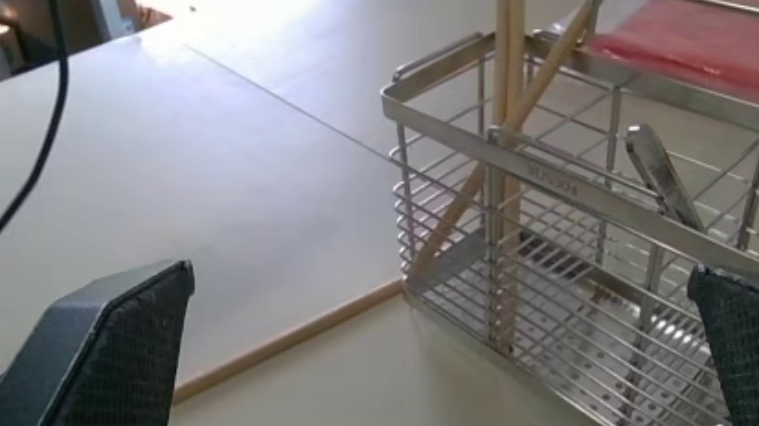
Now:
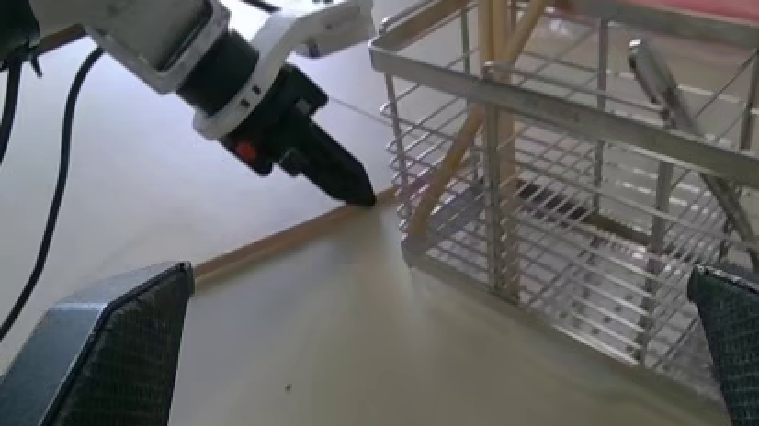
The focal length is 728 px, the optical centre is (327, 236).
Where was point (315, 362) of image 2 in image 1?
[306, 401]
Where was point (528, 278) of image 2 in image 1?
[523, 330]
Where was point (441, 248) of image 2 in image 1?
[438, 292]
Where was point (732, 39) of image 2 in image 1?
[741, 120]
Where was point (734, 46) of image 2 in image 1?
[743, 127]
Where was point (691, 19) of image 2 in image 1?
[703, 96]
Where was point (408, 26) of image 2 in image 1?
[425, 73]
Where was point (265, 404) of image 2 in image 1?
out of view
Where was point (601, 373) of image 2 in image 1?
out of view
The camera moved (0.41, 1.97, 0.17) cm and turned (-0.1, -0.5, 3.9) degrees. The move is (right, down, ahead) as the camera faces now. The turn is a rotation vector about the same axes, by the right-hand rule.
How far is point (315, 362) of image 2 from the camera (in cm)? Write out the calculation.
Same point in image 1: (306, 401)
Lens distortion: small
With the camera's turn undone = (306, 401) rotated by (0.1, 0.5, -3.9) degrees = (324, 400)
Shift in y = 400 − 362 = 38 px
Pixels from centre = 400 − 236 = 164 px
Depth = (focal length × move down − pixels from centre × move ahead) / shift = (728 × 1.97 − 164 × 0.17) / 38 = (1434.16 − 27.88) / 38 = 1406.28 / 38 = 37.0 cm
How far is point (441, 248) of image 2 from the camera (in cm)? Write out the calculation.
Same point in image 1: (438, 292)
Lens distortion: small
With the camera's turn undone = (438, 292) rotated by (0.1, 0.5, -3.9) degrees = (448, 283)
Shift in y = 283 − 248 = 35 px
Pixels from centre = 283 − 236 = 47 px
Depth = (focal length × move down − pixels from centre × move ahead) / shift = (728 × 1.97 − 47 × 0.17) / 35 = (1434.16 − 7.99) / 35 = 1426.17 / 35 = 40.7 cm
